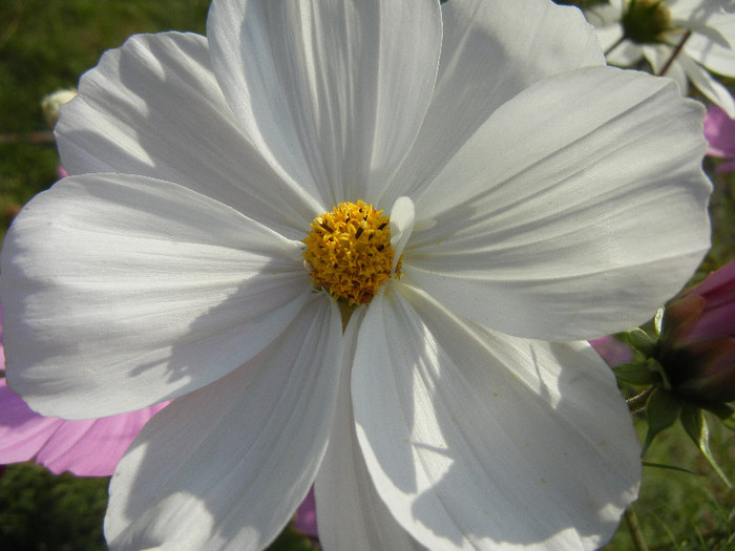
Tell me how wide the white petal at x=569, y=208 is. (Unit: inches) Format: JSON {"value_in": 1.2}
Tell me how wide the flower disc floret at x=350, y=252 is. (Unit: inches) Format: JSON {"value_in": 0.5}
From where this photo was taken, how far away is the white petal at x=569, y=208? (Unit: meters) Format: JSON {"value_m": 0.129}
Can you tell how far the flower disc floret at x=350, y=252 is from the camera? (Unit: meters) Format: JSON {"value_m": 0.141}
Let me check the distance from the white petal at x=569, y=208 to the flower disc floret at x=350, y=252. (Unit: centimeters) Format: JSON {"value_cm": 3.0}
